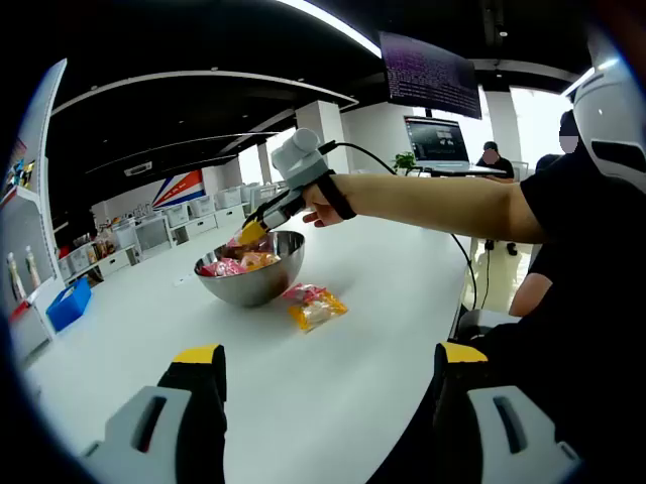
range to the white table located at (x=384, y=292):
32.4 cm
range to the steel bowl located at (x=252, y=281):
26.6 cm
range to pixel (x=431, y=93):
65.8 cm
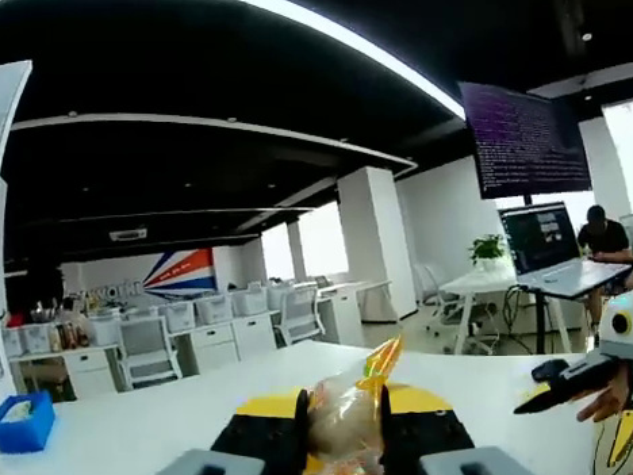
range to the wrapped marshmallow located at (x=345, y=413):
8.0 cm
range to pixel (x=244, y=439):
6.5 cm
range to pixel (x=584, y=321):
168.2 cm
